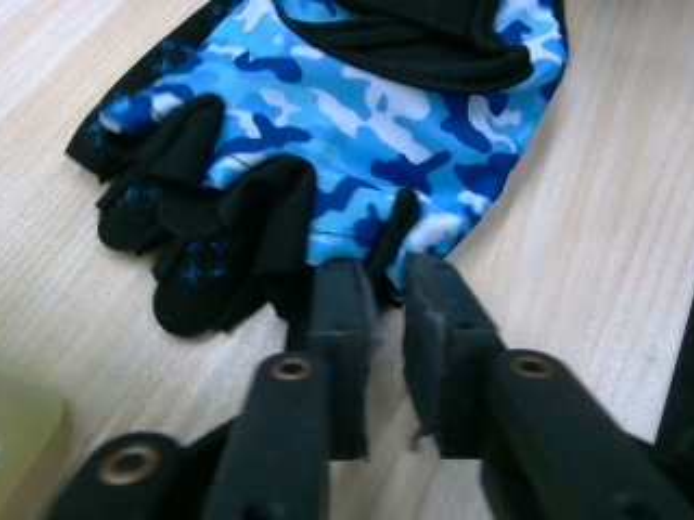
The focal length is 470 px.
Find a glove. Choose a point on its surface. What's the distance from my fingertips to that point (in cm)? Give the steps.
Where the fingertips would meet: at (385, 291), depth ≈ 11.4 cm
Glove: at (365, 107), depth ≈ 11.9 cm
Ahead = object depth - fingertip depth = 11.9 - 11.4 = 0.5 cm
Right of the fingertips ≈ -0.4 cm
Down from the fingertips ≈ -4.6 cm
Distance = √(ahead² + right² + down²) = √(0.5² + (-0.4)² + (-4.6)²) = 4.6 cm
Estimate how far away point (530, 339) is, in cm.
11.1
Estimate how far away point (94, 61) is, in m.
0.144
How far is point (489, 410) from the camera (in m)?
0.069
